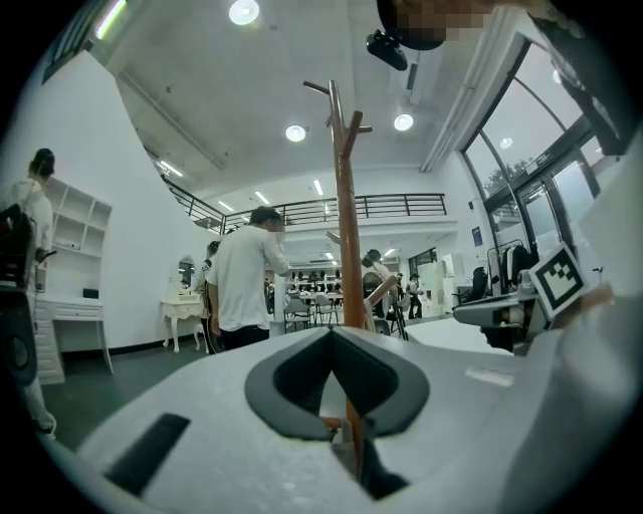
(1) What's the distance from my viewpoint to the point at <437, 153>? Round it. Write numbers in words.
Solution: Three hundred fifty centimetres
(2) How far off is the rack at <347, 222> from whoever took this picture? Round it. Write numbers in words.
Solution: Twenty-five centimetres
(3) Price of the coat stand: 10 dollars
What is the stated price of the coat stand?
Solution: 10 dollars
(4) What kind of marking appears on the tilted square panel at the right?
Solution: A black-and-white blocky marker pattern
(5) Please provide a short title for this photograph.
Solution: Gripper View of a Busy Indoor Hall
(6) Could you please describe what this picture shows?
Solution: A wide-angle view over a gripper shows a wooden coat stand in a bright, high-ceilinged room with several people, white furniture and large windows.
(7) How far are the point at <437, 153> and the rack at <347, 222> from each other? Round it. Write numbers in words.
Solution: Five hundred sixty-five centimetres
